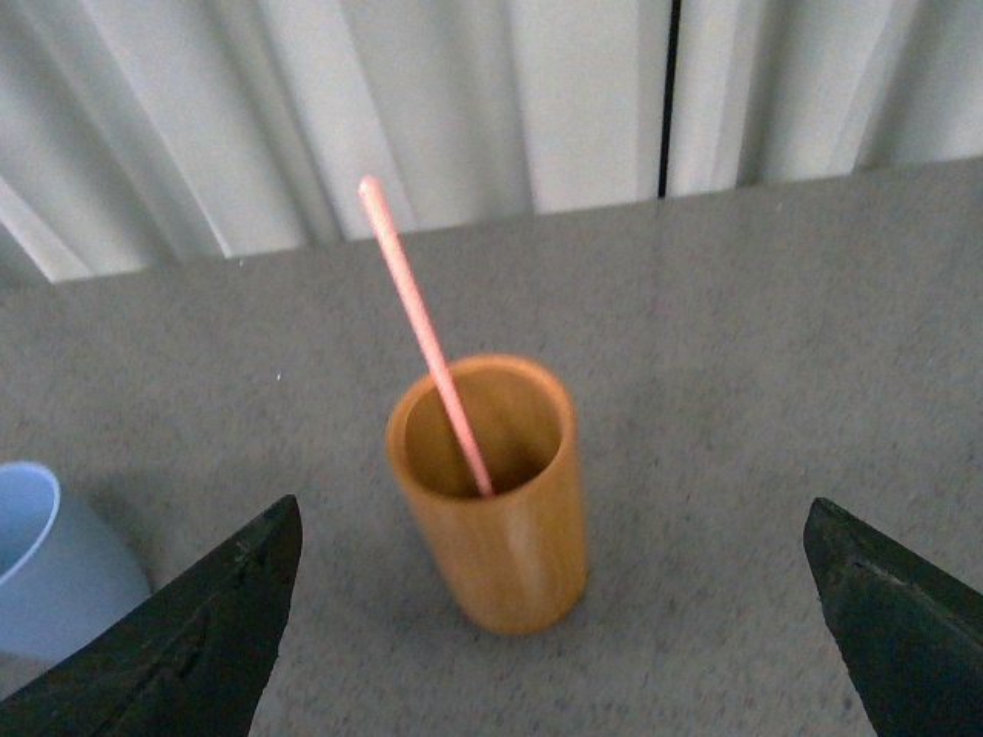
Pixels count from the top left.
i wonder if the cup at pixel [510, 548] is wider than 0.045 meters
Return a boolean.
True
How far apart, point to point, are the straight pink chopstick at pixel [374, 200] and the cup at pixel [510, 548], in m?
0.156
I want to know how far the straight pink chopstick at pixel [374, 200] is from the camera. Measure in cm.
25.3
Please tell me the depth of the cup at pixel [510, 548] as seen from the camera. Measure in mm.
257
